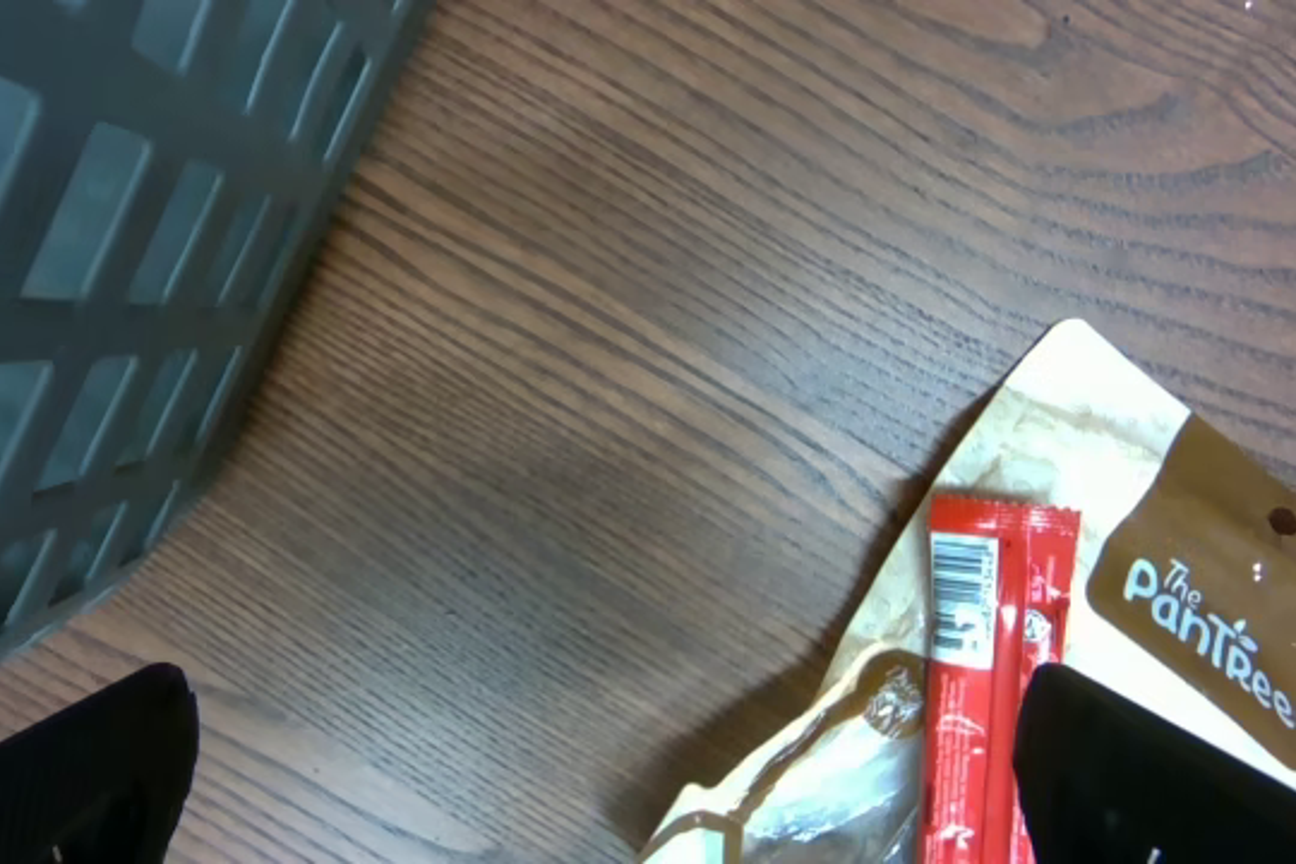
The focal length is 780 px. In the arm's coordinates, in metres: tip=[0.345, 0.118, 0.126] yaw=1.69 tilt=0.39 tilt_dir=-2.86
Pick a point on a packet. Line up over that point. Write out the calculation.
Packet: pixel (1210, 622)
Where the gripper would land: (622, 519)
Offset right in the picture ≈ 0.152 m
Offset up in the picture ≈ -0.020 m
Picture right, in the arm's axes = (cos(yaw), sin(yaw)) = (cos(1.69), sin(1.69)) = (-0.119, 0.993)
Picture up, in the arm's axes = (-sin(yaw), cos(yaw)) = (-0.993, -0.119)
Move = offset right · picture right + offset up · picture up = 0.152 · (-0.119, 0.993) + (-0.020) · (-0.993, -0.119) = (0.002, 0.153) m
Goal = tip + move = (0.345, 0.118) + (0.002, 0.153) = (0.347, 0.271) m
Length of the move = √(0.002² + 0.153²) = 0.153 m
Lined up before moving (within 0.02 m)? 0.153 ≥ 0.02, so no
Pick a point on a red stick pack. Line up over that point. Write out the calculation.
Red stick pack: pixel (1004, 543)
Where the gripper would land: (622, 519)
Offset right in the picture ≈ 0.097 m
Offset up in the picture ≈ 0.000 m
Picture right, in the arm's axes = (cos(yaw), sin(yaw)) = (cos(1.69), sin(1.69)) = (-0.119, 0.993)
Picture up, in the arm's axes = (-sin(yaw), cos(yaw)) = (-0.993, -0.119)
Move = offset right · picture right + offset up · picture up = 0.097 · (-0.119, 0.993) + 0.000 · (-0.993, -0.119) = (-0.012, 0.096) m
Goal = tip + move = (0.345, 0.118) + (-0.012, 0.096) = (0.333, 0.214) m
Length of the move = √((-0.012)² + 0.096²) = 0.097 m
Lined up before moving (within 0.02 m)? 0.097 ≥ 0.02, so no
